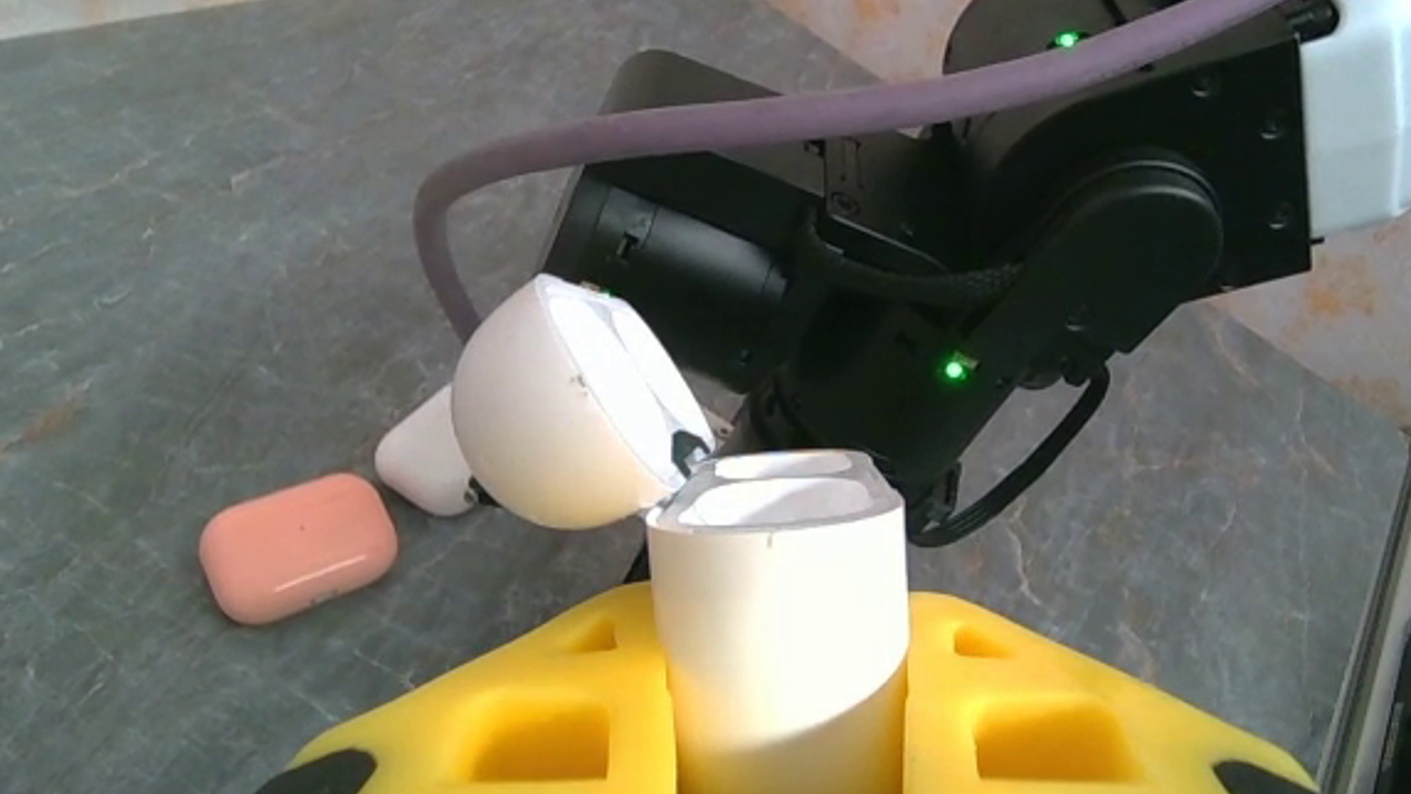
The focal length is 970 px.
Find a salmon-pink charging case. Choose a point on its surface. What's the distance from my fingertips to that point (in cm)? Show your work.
Where the fingertips would meet: at (789, 649), depth ≈ 9.4 cm
Salmon-pink charging case: at (314, 541), depth ≈ 33.4 cm
Forward = object depth − fingertip depth = 33.4 − 9.4 = 24.0 cm
Right of the fingertips ≈ -16.2 cm
Down from the fingertips ≈ 5.2 cm
Straight-line distance = √(forward² + right² + down²) = √(24.0² + (-16.2)² + 5.2²) = 29.4 cm
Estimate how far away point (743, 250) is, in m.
0.218
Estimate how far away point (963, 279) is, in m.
0.201
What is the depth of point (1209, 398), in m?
0.598
